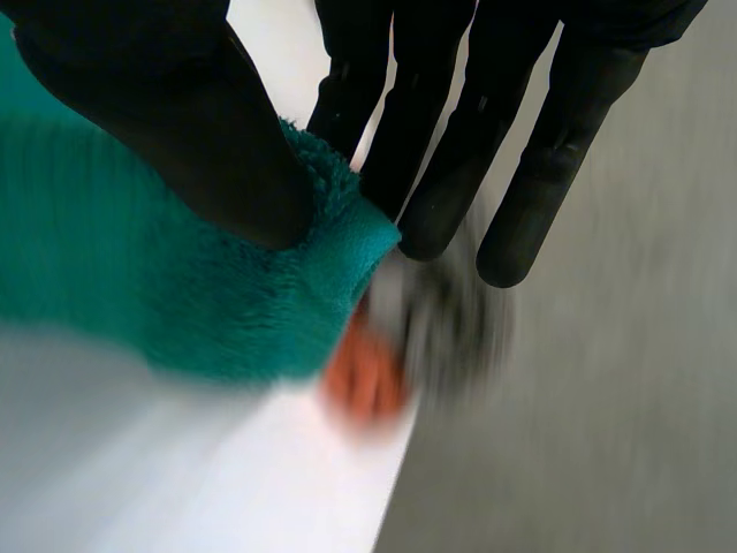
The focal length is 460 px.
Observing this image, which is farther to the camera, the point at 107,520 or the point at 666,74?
the point at 666,74

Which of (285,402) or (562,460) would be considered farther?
(562,460)

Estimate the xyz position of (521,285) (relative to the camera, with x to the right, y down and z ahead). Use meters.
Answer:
(0.237, 0.019, 0.685)

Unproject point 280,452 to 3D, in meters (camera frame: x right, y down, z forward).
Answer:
(-0.046, 0.098, 0.248)

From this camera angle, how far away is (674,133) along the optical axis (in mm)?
552

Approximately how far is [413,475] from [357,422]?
0.664 meters

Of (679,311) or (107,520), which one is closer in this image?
(107,520)

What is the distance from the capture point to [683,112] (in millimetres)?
542

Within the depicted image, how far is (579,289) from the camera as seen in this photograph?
0.660 meters

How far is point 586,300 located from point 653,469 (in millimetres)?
321

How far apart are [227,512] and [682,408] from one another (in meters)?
0.723

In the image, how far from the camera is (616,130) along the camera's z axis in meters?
0.571

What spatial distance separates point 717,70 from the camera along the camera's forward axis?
518mm

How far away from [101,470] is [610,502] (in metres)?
0.867

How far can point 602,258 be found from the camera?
0.634m

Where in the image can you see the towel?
(174, 289)

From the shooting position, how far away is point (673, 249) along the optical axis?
1.973 ft

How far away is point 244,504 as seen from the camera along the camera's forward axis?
217 millimetres
